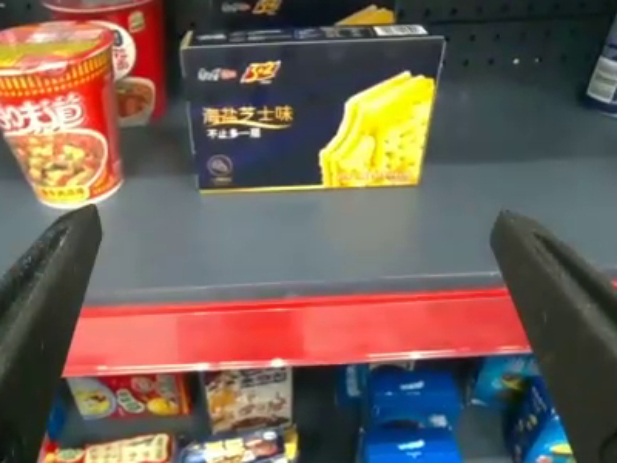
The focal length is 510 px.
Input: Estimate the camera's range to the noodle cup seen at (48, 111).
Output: It's roughly 0.290 m from the lens.
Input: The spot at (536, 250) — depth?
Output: 0.109 m or so.
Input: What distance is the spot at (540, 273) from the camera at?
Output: The camera is 0.105 m from the spot at (540, 273).
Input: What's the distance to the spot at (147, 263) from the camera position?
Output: The depth is 0.297 m.
